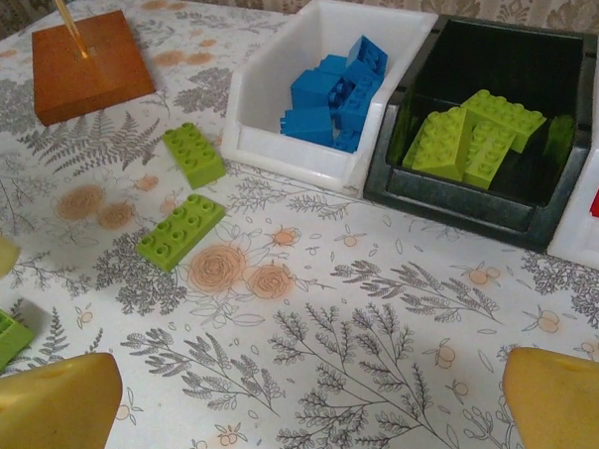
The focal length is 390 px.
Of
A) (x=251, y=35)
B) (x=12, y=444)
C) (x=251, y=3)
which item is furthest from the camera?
(x=251, y=3)

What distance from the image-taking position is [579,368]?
7.7 cm

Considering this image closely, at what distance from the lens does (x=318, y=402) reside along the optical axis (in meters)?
0.215

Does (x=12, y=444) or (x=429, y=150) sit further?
(x=429, y=150)

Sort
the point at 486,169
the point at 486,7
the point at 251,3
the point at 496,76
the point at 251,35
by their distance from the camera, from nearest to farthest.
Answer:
the point at 486,169, the point at 496,76, the point at 486,7, the point at 251,35, the point at 251,3

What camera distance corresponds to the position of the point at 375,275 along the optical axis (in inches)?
10.36

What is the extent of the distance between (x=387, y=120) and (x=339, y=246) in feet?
0.306

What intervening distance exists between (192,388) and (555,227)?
0.771 ft

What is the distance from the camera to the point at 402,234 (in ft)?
0.926

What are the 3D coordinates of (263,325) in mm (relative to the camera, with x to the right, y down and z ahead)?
(-23, 64, 247)

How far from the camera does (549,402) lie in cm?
7.7

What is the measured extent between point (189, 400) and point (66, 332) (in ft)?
0.332

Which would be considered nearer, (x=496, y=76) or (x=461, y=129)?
(x=461, y=129)

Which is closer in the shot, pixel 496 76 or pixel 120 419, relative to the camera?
pixel 120 419

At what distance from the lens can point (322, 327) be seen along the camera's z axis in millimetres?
243

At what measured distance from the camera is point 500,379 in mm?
214

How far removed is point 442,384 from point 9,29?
31.49 inches

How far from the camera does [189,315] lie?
0.841 feet

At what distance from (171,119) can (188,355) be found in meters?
0.254

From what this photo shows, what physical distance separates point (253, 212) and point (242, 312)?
3.38 inches

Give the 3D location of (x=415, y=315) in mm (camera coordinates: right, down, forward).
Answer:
(73, 58, 242)

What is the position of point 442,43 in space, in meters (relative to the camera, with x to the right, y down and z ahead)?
(0.120, -0.151, 0.318)

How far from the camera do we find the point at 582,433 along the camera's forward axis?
0.069 metres
